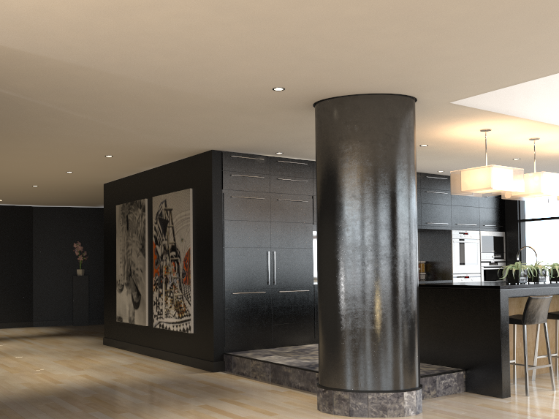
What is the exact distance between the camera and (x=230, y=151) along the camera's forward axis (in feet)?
26.7

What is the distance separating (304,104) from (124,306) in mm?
5492

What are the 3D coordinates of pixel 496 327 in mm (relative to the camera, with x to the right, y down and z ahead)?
(2077, 1127, 6126)

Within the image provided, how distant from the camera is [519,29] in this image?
4.12 meters

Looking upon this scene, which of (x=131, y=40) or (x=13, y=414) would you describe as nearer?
(x=131, y=40)

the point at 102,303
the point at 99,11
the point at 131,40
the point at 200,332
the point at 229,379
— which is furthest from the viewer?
the point at 102,303

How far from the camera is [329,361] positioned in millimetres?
5517

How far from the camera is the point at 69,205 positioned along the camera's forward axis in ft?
47.7

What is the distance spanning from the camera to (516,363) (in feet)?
23.4

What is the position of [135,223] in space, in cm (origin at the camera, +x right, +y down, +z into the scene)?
(-219, 21, 979)

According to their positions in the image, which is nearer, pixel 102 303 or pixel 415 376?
pixel 415 376

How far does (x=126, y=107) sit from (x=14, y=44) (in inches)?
65.9

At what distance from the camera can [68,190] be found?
39.1 feet

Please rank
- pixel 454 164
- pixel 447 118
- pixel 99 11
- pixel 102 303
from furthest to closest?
pixel 102 303, pixel 454 164, pixel 447 118, pixel 99 11

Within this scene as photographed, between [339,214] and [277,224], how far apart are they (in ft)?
9.78

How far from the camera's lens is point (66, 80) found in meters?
5.05

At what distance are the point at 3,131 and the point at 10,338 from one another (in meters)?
6.37

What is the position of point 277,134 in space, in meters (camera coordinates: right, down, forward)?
(-0.02, -0.82, 7.17)

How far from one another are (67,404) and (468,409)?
3697 mm

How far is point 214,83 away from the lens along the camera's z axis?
520cm

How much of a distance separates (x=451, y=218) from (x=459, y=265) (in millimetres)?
779

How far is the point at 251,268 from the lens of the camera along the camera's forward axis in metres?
8.19

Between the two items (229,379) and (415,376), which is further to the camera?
(229,379)
